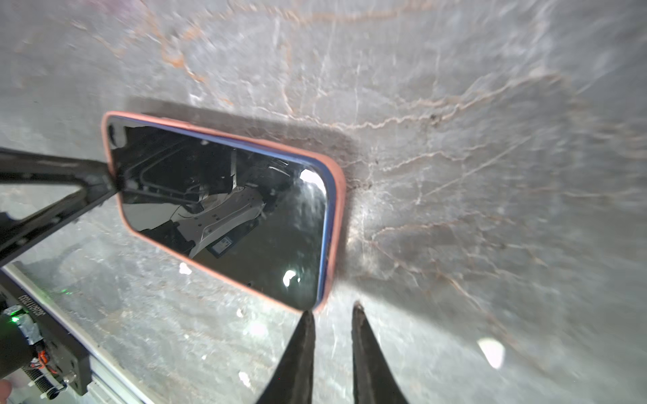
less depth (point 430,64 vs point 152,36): Point 430,64.
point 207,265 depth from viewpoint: 13.1 cm.
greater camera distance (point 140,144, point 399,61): Point 140,144.
